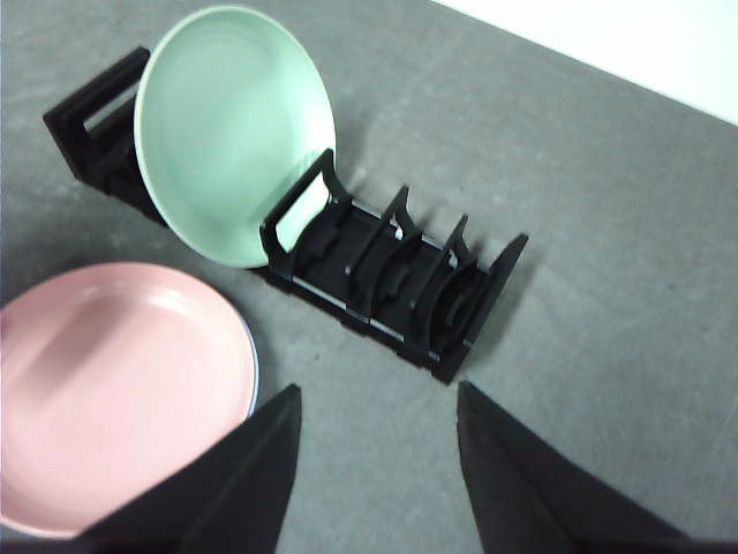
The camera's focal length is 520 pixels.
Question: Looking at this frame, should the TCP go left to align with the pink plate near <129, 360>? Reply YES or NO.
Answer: YES

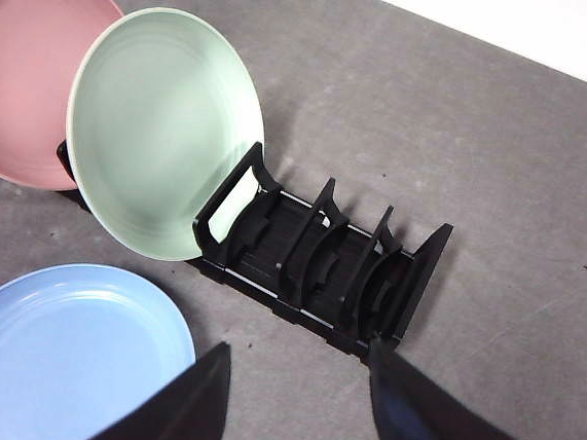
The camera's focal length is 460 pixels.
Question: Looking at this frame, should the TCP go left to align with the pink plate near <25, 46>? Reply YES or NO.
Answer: YES

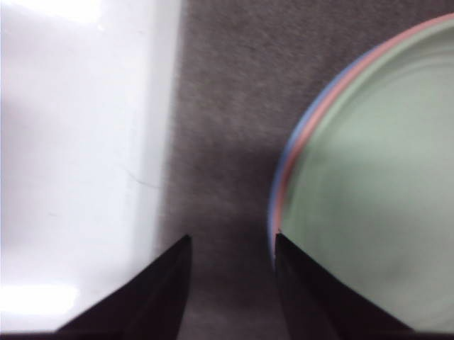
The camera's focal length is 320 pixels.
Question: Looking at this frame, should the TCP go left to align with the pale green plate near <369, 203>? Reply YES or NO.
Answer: NO

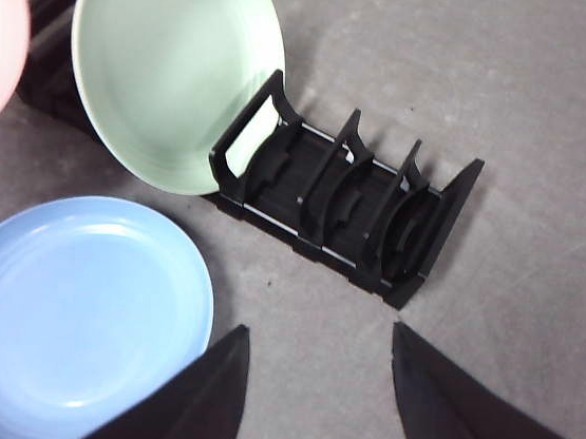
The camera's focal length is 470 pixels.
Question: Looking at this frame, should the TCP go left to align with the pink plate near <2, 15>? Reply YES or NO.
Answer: YES

